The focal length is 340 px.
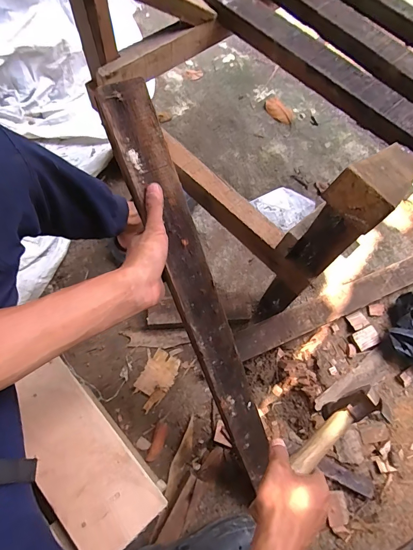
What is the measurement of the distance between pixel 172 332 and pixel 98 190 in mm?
367

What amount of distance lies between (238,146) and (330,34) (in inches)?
13.41

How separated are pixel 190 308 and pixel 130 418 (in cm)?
37.5

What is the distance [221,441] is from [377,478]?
1.056ft

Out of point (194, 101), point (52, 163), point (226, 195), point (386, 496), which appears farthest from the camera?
point (194, 101)

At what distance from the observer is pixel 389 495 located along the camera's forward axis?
67.9 cm

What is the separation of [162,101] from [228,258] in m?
0.529

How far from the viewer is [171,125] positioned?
0.991 m

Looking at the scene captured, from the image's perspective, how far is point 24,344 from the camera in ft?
1.091

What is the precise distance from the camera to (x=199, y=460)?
2.285 ft

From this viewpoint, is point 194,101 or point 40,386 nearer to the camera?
point 40,386

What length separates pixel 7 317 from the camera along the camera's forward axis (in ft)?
1.106

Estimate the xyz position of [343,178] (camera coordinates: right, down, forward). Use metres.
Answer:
(0.128, -0.090, 0.320)

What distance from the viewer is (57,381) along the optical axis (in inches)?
19.80

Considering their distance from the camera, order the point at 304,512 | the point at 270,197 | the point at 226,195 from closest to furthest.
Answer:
the point at 304,512 < the point at 226,195 < the point at 270,197

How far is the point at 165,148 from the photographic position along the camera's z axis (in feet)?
1.388

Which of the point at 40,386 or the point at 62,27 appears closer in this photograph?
the point at 40,386

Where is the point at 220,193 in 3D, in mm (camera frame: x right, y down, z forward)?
(25, -143, 602)

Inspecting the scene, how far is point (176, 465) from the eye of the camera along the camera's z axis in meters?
0.684

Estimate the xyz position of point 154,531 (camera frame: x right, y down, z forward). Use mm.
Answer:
(-95, 469, 627)

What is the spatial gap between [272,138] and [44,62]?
0.638 metres

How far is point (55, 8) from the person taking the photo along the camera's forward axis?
929 millimetres

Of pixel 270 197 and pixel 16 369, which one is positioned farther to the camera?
pixel 270 197
